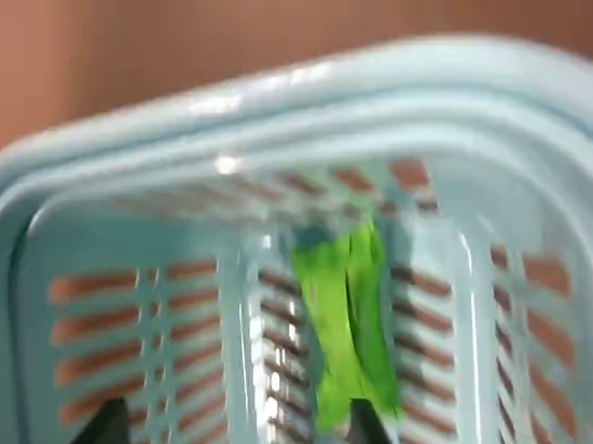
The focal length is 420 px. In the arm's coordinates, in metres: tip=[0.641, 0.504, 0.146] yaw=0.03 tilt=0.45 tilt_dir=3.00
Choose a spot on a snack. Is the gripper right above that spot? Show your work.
Snack: at (349, 323)
Spot straight below the gripper: (323, 346)
Offset right in the image ≈ 0.016 m
Offset up in the image ≈ 0.016 m
Image right, in the arm's axes = (cos(yaw), sin(yaw)) = (cos(0.03), sin(0.03)) = (1.000, 0.030)
Image up, in the arm's axes = (-sin(yaw), cos(yaw)) = (-0.030, 1.000)
Move = offset right · image right + offset up · image up = 0.016 · (1.000, 0.030) + 0.016 · (-0.030, 1.000) = (0.016, 0.016) m
Goal = tip + move = (0.641, 0.504) + (0.016, 0.016) = (0.657, 0.520) m
Length of the move = √(0.016² + 0.016²) = 0.023 m
Lined up (within 0.02 m)? 0.023 ≥ 0.02, so no
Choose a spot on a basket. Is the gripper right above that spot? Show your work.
Basket: at (111, 172)
Spot straight below the gripper: (323, 346)
Offset right in the image ≈ -0.030 m
Offset up in the image ≈ 0.085 m
Image right, in the arm's axes = (cos(yaw), sin(yaw)) = (cos(0.03), sin(0.03)) = (1.000, 0.030)
Image up, in the arm's axes = (-sin(yaw), cos(yaw)) = (-0.030, 1.000)
Move = offset right · image right + offset up · image up = -0.030 · (1.000, 0.030) + 0.085 · (-0.030, 1.000) = (-0.033, 0.084) m
Goal = tip + move = (0.641, 0.504) + (-0.033, 0.084) = (0.608, 0.588) m
Length of the move = √((-0.033)² + 0.084²) = 0.090 m
Lined up (within 0.02 m)? 0.090 ≥ 0.02, so no
